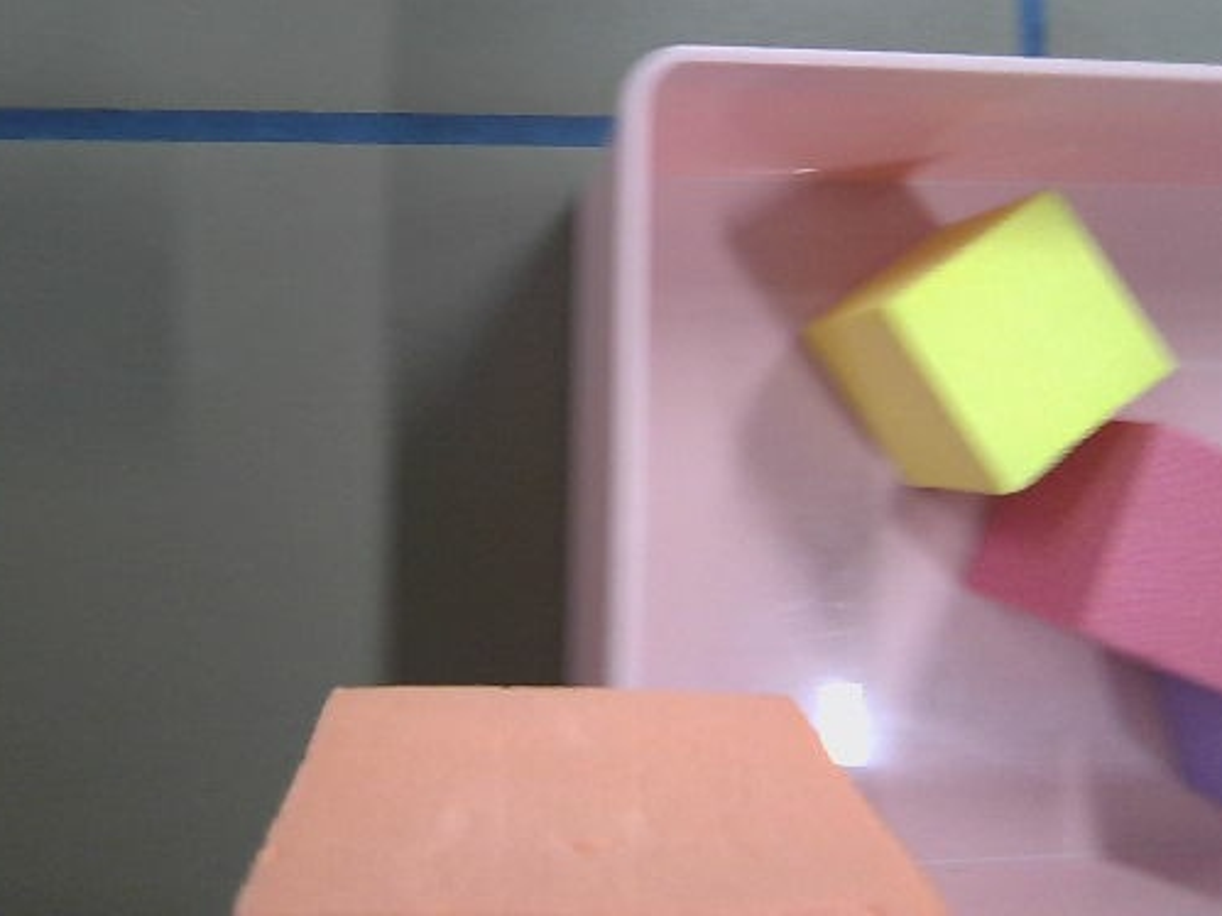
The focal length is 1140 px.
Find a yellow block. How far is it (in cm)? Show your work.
Location: (983, 353)
Endpoints: (874, 435), (1110, 267)
Span in pixels = sqrt((1110 - 874)**2 + (435 - 267)**2) = 290 px
Actual span ~ 8.5 cm
Depth = focal length * actual span / span in pixels = 1140 * 8.5 / 290 = 33.4 cm
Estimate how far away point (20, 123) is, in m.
0.354
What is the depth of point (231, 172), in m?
0.361
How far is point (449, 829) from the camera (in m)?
0.116
